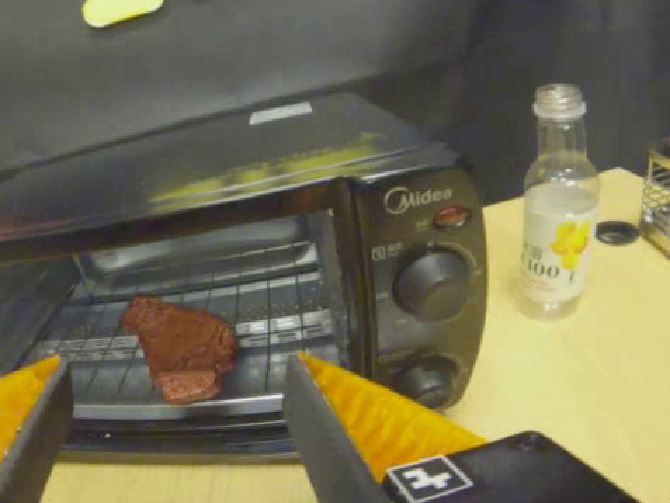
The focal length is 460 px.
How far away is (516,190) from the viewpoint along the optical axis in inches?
26.08

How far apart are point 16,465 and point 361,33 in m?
0.598

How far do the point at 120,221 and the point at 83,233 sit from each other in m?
0.020

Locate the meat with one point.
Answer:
(181, 346)

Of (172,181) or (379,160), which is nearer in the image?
(379,160)

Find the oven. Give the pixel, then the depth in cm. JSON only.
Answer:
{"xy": [198, 292], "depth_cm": 41.1}

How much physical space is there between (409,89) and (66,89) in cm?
46.1

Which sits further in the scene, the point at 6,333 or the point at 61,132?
the point at 61,132

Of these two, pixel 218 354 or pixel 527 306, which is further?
pixel 527 306

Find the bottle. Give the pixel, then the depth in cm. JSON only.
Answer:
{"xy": [558, 205], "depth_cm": 31.4}

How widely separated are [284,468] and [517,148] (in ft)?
1.902

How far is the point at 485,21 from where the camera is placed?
55.1cm

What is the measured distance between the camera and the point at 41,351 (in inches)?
12.26

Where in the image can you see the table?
(620, 377)

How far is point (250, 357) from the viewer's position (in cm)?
32.6

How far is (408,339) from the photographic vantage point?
23.2 centimetres

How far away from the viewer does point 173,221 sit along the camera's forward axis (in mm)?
186

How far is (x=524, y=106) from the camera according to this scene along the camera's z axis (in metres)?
0.612

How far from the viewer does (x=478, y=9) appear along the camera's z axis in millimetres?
541

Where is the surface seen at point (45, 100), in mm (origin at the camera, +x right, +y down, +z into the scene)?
(-371, -224, 471)

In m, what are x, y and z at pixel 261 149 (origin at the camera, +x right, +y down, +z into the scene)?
(-0.044, -0.071, 0.269)
